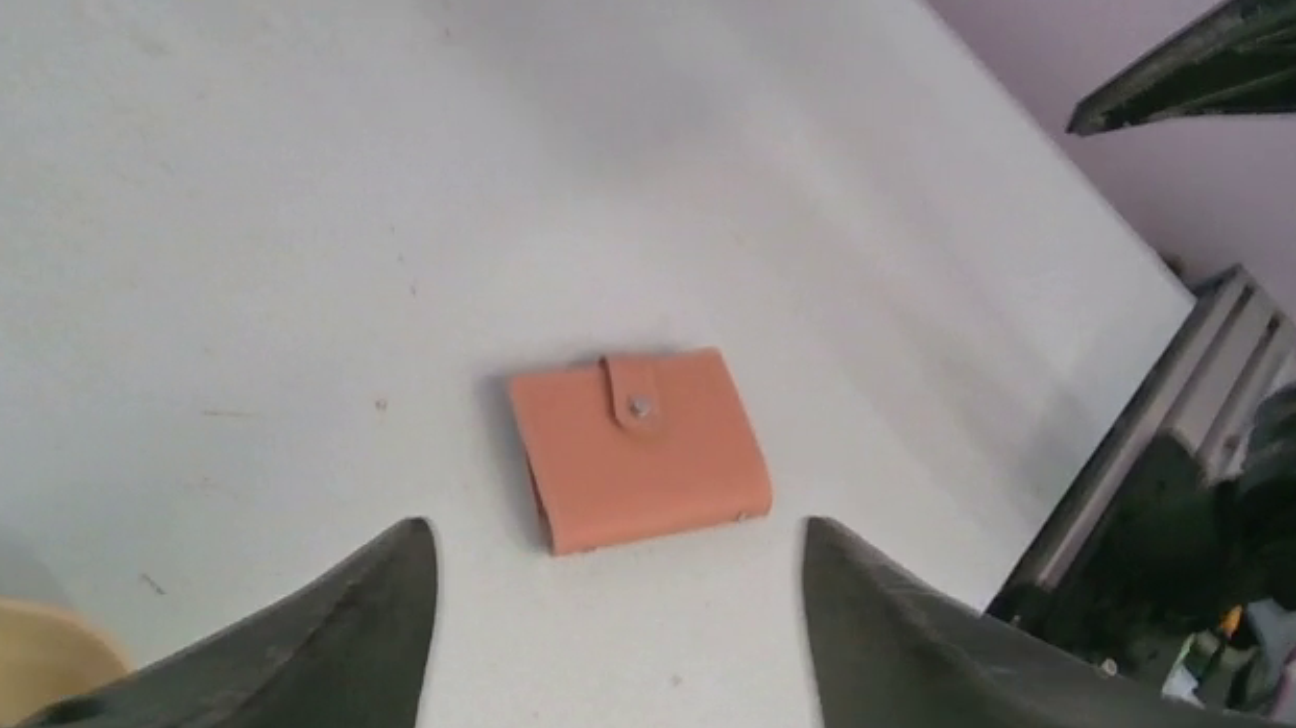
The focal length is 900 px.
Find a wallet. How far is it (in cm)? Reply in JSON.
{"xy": [643, 453], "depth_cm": 37.7}
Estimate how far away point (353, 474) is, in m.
0.344
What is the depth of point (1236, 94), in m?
0.235
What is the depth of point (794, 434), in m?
0.438
